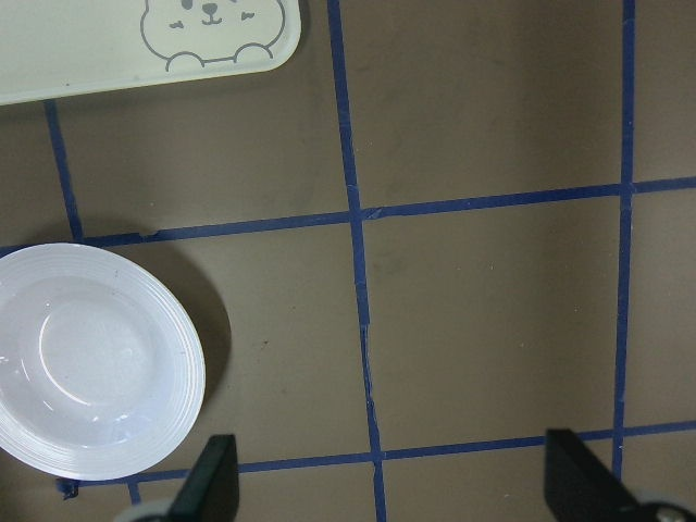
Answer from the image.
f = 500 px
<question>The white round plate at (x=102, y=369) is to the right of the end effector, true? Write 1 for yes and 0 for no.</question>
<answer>0</answer>
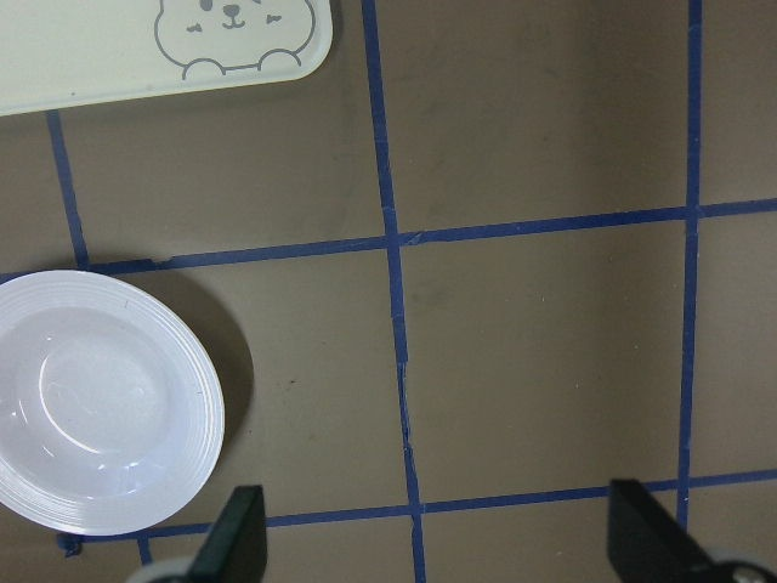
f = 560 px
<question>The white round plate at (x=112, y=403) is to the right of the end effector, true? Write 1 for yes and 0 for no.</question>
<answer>0</answer>
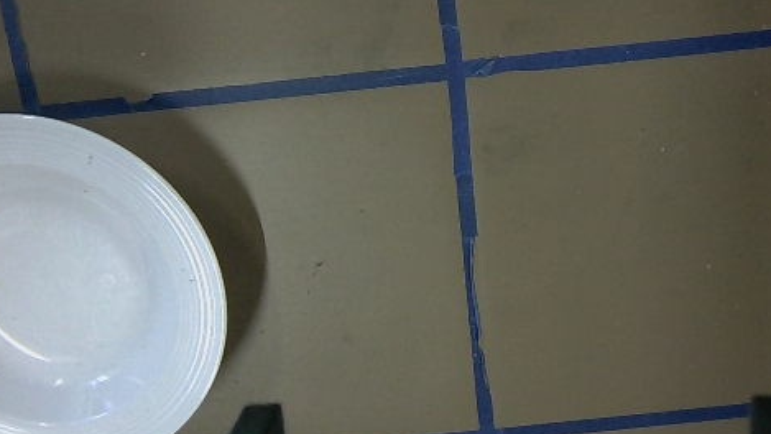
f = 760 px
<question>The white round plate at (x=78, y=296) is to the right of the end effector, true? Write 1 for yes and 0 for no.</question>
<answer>0</answer>
